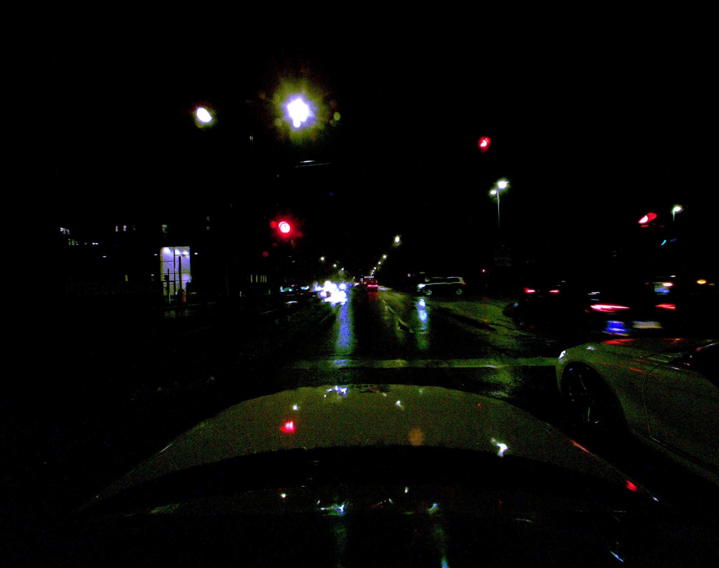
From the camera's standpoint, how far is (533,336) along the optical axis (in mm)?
7297

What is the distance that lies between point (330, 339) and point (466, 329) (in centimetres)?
435

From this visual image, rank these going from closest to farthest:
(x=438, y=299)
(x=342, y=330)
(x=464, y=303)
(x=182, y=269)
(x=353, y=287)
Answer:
(x=342, y=330) < (x=464, y=303) < (x=438, y=299) < (x=182, y=269) < (x=353, y=287)

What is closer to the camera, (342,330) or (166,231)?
(342,330)

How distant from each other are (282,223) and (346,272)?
3356 cm

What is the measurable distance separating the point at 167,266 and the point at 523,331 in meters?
32.2

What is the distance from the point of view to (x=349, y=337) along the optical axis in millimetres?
7729

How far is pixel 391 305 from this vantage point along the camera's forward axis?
674 inches

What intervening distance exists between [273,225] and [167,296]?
25.2m

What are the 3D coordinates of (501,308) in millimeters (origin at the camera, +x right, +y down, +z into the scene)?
(7332, 1376, 14379)

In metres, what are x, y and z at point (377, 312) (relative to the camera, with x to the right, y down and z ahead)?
(0.69, 1.52, 13.75)

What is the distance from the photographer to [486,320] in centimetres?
1023

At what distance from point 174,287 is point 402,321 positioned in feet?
114

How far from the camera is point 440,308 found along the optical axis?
15.3m

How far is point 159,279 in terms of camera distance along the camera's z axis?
27539 mm

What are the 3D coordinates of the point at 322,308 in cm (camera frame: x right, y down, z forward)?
(-213, 133, 1369)

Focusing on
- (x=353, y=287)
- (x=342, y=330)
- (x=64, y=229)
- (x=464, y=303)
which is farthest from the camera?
(x=353, y=287)

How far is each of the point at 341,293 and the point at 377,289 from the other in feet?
20.0

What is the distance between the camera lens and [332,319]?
11.5 meters

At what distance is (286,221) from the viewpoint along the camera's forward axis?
29.1ft

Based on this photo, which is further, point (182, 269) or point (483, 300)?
point (182, 269)

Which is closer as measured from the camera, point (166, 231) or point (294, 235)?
point (294, 235)

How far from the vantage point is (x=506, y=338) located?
7.18 meters
